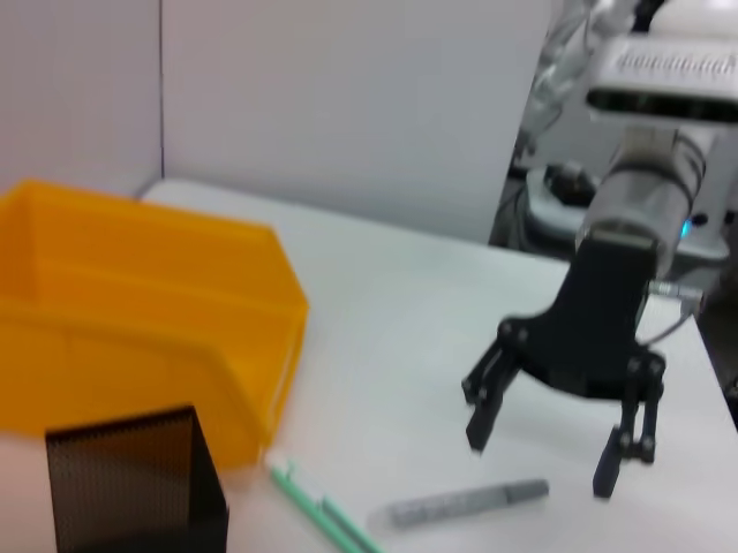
the spot at column 62, row 192 depth (from camera): 51.0 centimeters
the spot at column 83, row 228 observed depth: 51.8 centimeters
the spot at column 142, row 537 camera range: 29.9 centimeters
the spot at column 253, row 281 / the spot at column 159, row 171 distance: 36.9 centimeters
